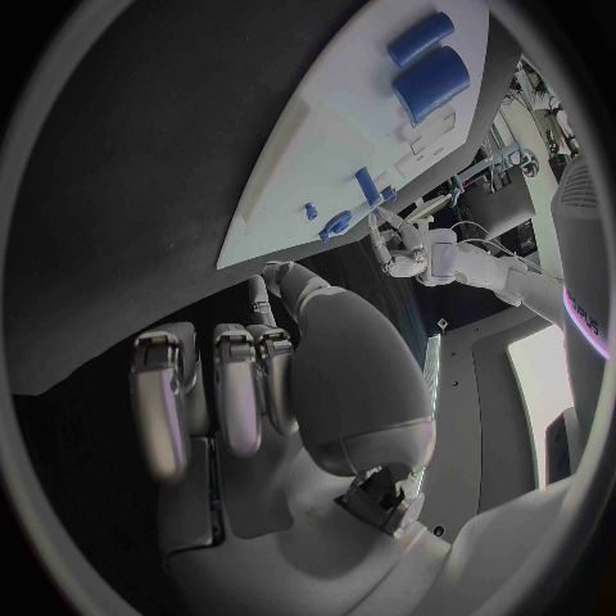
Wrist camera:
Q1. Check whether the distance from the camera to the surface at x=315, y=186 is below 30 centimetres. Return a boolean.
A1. true

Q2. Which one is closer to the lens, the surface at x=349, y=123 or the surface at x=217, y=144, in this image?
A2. the surface at x=217, y=144

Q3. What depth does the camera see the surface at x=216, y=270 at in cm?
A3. around 23.9 centimetres

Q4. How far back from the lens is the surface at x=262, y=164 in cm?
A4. around 10.9 centimetres

